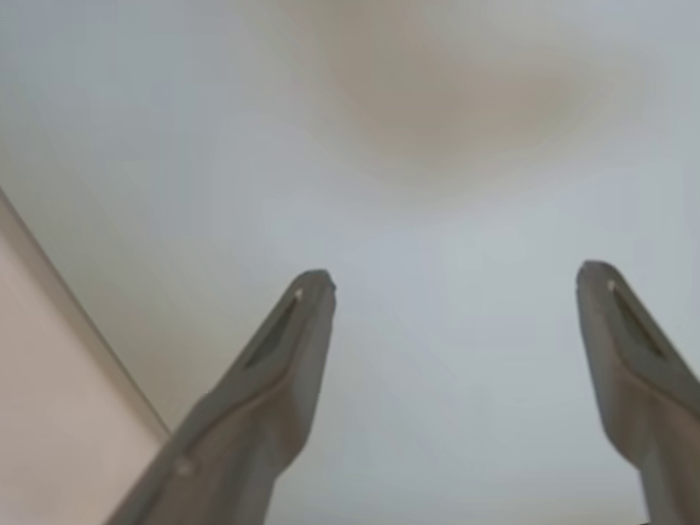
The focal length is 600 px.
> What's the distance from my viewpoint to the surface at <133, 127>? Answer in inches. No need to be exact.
9
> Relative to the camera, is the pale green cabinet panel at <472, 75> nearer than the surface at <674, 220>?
Yep.
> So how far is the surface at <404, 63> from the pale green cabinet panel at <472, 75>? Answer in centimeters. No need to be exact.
3
